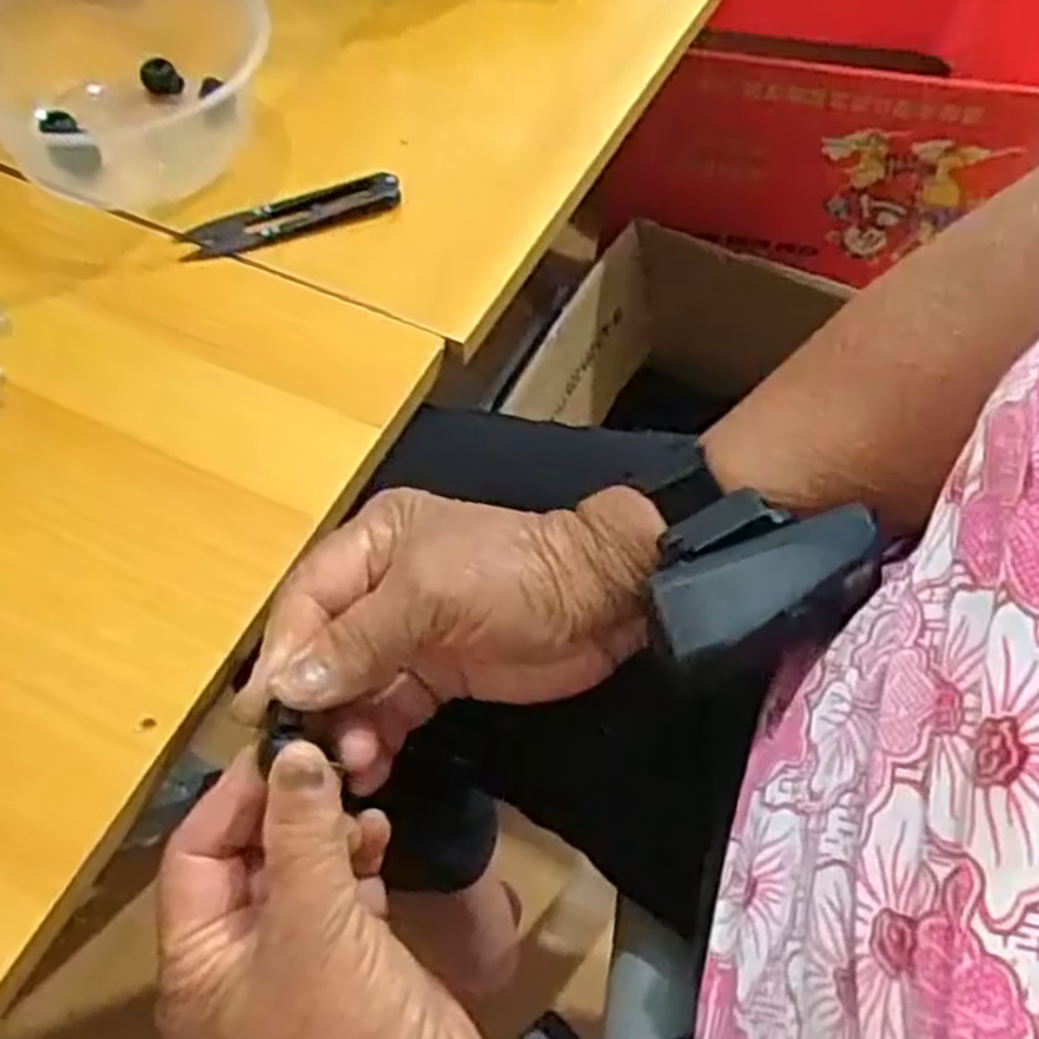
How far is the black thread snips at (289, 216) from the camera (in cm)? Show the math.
Edge pixels: (181, 243), (399, 183)
Physical size ≈ 10.4 cm
Apparent size = √((399 − 181)² + (243 − 183)²) = 226 px
Focal length ≈ 1010 px
Depth = focal length × physical size ÷ apparent size = 1010 × 10.4 ÷ 226 = 46.5 cm
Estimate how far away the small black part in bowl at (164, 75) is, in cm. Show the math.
Edge pixels: (139, 79), (183, 79)
Physical size ≈ 2.2 cm
Apparent size = 183 − 139 = 44 px
Depth = focal length × physical size ÷ apparent size = 1010 × 2.2 ÷ 44 = 50.5 cm
